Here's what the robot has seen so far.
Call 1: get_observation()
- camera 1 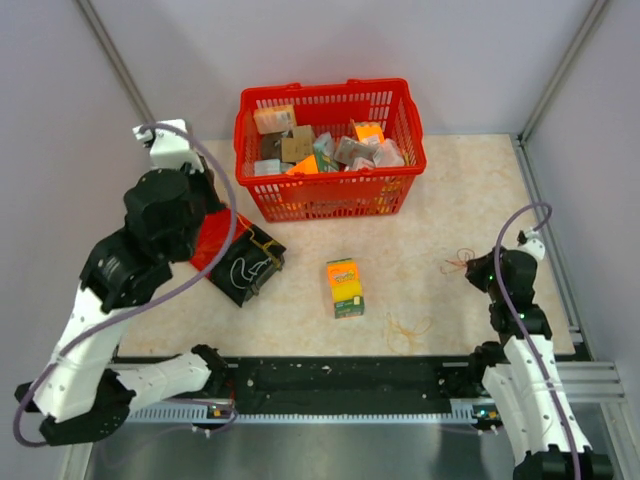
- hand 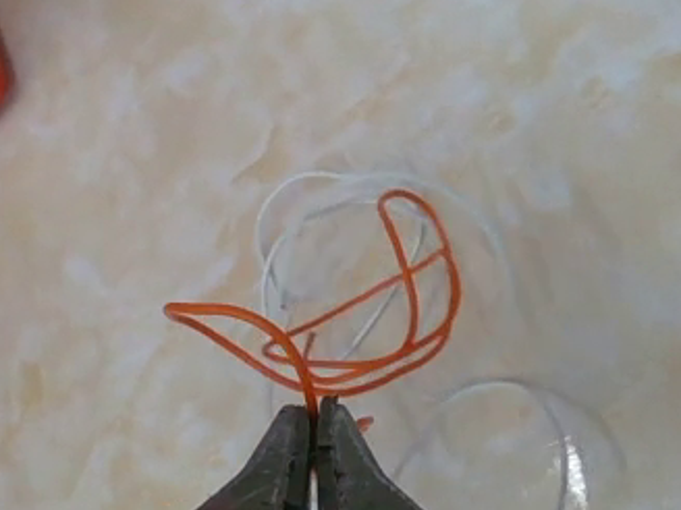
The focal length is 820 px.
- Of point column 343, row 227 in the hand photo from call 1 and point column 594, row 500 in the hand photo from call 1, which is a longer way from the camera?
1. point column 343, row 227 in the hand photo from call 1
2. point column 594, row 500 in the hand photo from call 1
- 1
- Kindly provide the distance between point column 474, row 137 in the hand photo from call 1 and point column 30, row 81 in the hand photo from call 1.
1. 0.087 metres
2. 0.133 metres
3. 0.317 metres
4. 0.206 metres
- 4
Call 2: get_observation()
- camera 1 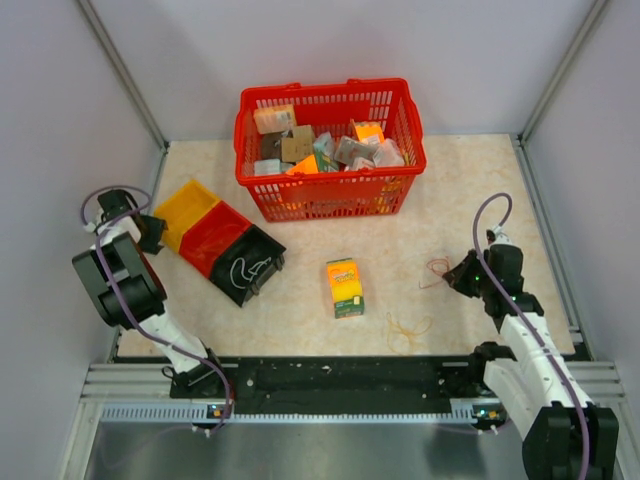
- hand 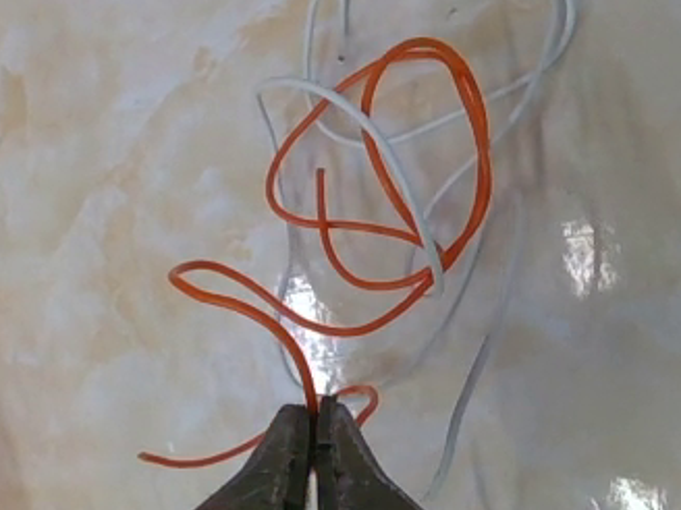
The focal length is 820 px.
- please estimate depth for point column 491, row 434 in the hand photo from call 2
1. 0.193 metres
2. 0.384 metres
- 1
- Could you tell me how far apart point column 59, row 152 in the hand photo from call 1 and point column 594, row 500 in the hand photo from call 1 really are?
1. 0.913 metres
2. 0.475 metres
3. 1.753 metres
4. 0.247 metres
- 4
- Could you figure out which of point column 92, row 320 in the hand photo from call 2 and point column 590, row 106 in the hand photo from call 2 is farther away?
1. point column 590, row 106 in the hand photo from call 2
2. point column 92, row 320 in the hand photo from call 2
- 2
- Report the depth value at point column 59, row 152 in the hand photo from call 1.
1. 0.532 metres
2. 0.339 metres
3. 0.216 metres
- 2
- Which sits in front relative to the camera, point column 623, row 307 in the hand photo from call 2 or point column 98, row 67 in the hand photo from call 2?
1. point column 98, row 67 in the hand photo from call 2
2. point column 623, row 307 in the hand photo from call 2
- 2
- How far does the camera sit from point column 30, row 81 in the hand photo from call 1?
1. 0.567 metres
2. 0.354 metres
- 2
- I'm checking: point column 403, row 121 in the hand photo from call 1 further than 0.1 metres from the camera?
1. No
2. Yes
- 2
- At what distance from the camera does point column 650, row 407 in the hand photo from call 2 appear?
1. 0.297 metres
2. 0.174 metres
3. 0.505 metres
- 2
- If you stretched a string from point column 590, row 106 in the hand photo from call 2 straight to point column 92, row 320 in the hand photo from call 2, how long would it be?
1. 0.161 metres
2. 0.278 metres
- 1
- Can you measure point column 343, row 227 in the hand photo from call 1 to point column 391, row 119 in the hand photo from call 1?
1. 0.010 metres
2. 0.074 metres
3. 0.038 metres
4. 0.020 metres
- 3
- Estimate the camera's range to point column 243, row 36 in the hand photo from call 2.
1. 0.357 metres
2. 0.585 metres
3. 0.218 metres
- 3
